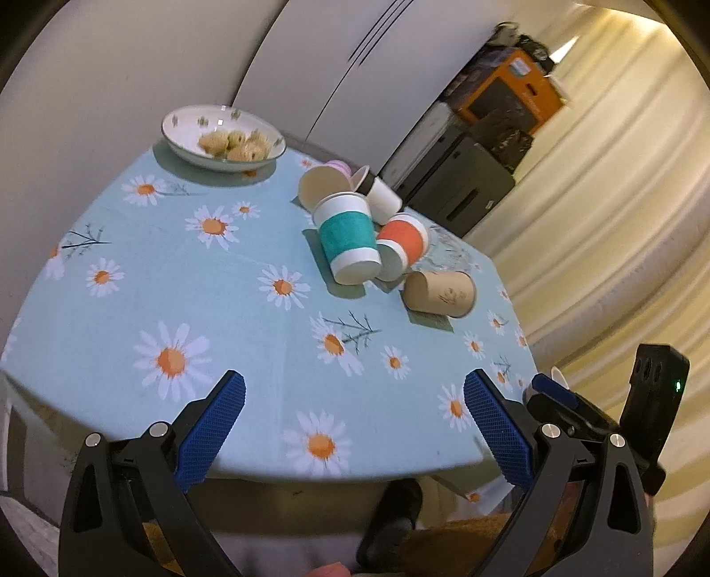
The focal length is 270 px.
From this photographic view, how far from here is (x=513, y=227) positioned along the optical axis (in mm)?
1155

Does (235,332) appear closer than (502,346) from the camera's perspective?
Yes

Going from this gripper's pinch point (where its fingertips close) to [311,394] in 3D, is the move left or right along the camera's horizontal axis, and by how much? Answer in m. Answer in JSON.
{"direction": "left", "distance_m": 0.038}

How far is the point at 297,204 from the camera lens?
0.37 metres

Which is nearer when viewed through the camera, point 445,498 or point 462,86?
point 445,498

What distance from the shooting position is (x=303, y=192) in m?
0.35

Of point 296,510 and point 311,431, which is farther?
point 296,510

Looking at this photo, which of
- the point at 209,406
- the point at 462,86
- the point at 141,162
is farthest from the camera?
the point at 462,86

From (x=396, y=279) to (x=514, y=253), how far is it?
1.06 meters

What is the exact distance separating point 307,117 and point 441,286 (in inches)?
56.68

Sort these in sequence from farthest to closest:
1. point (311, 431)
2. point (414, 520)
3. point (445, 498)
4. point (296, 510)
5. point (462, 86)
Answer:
point (462, 86), point (445, 498), point (414, 520), point (296, 510), point (311, 431)

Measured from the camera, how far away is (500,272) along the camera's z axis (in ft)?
3.91

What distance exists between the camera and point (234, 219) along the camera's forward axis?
0.934 feet

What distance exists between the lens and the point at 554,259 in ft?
3.05

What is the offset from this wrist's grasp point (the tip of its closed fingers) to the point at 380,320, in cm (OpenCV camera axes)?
(2.9, -0.8, 19.0)

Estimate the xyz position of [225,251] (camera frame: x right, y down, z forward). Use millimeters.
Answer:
(-133, -47, 254)

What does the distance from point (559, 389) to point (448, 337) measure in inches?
7.30

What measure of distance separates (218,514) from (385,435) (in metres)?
0.46

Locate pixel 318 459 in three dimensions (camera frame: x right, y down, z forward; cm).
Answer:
(-3.0, 12.8, 18.8)

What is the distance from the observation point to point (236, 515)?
0.39 metres

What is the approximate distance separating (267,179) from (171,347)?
0.934 ft

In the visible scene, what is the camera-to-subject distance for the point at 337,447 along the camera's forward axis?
0.662 feet

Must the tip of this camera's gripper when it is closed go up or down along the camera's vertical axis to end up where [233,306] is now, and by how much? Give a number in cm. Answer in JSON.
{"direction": "up", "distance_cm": 2.6}

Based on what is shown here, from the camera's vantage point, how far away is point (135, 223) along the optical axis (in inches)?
8.06

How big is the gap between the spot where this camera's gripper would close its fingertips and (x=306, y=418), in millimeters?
106

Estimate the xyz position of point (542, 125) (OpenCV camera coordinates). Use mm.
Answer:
(1028, -950, 1025)

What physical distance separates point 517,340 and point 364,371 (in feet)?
1.40
